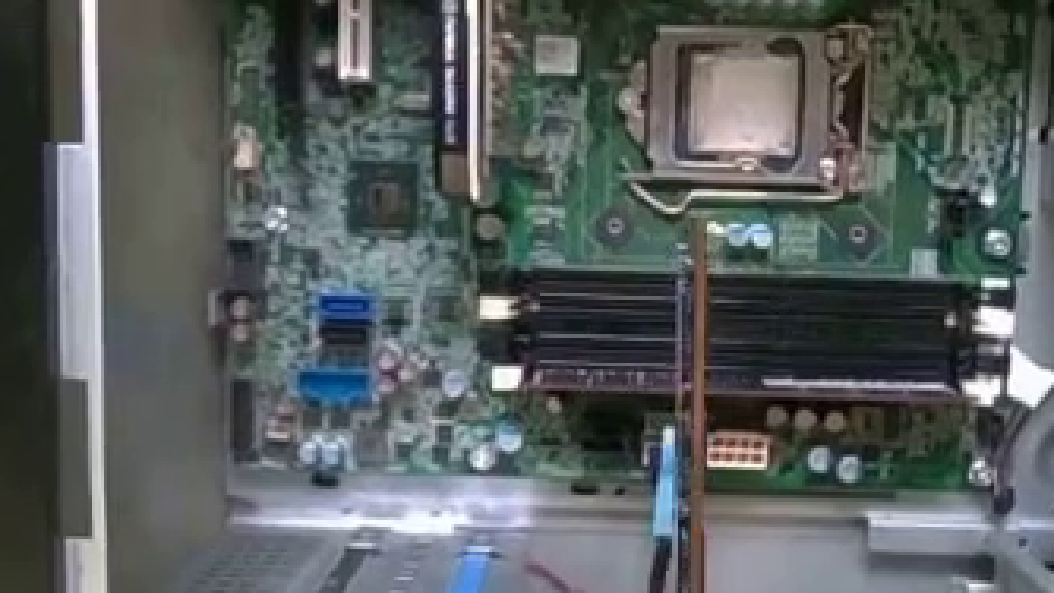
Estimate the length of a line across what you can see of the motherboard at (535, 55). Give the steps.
Real size: about 24.2 cm
Edge pixels: (234, 46), (1025, 70)
Apparent size = sqrt((1025 - 234)^2 + (70 - 46)^2) = 791 px
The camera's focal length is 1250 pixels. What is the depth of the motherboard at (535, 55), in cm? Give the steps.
Depth = focal length * real size / apparent size = 1250 * 24.2 / 791 = 38.2 cm
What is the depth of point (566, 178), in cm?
38.6
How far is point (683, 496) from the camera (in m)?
0.385
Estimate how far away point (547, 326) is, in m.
0.384
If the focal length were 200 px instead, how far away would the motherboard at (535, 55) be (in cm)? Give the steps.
Depth = focal length * real size / apparent size = 200 * 24.2 / 791 = 6.1 cm
